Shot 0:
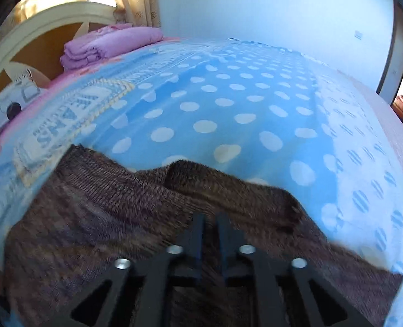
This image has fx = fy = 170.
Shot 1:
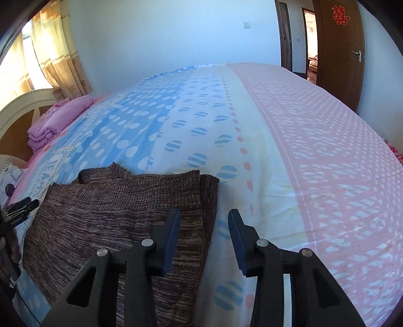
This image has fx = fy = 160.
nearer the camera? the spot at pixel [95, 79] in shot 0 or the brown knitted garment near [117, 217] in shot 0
The brown knitted garment near [117, 217] in shot 0
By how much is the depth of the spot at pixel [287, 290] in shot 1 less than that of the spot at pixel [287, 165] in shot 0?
67 mm
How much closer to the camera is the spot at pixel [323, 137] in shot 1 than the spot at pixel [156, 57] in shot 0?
256 mm
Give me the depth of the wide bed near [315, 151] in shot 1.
203 mm
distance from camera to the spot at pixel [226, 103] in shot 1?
355 mm
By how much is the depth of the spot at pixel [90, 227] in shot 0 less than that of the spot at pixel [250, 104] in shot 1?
221 mm
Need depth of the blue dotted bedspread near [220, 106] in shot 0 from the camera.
245 mm
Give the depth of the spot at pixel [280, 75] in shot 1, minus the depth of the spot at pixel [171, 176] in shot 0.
416 mm
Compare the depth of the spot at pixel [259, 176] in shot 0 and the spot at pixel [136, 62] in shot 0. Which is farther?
The spot at pixel [136, 62] in shot 0
